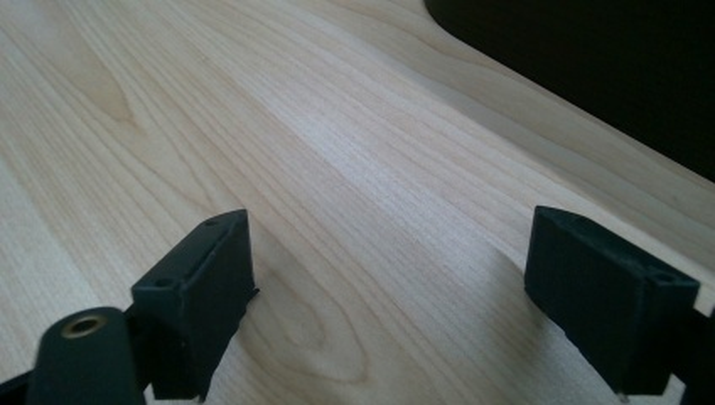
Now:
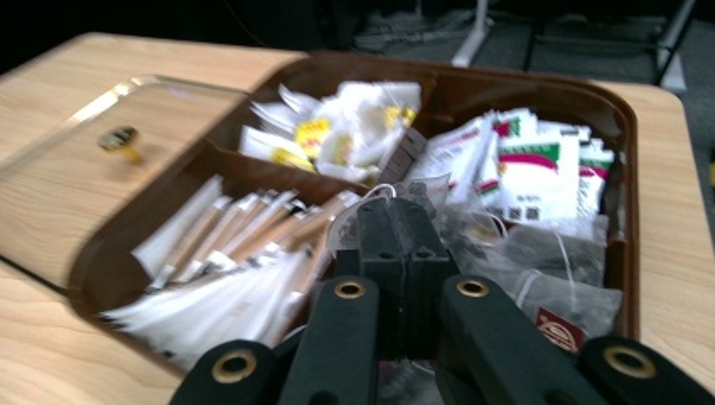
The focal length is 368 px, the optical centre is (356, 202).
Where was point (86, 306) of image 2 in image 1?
out of view
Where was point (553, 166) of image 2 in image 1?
out of view
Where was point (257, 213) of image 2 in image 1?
out of view
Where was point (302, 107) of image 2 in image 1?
out of view
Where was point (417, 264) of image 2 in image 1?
on the gripper
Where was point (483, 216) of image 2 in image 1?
out of view
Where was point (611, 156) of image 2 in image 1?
out of view
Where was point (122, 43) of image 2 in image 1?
out of view
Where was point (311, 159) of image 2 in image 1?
out of view
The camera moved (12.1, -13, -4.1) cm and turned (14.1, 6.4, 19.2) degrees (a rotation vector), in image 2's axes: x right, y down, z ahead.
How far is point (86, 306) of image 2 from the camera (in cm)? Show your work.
Match in image 1: out of view, so can't triangulate
Estimated depth ≈ 17.7 cm
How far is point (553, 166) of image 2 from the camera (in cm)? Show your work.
Match in image 1: out of view, so can't triangulate
Estimated depth ≈ 21.0 cm
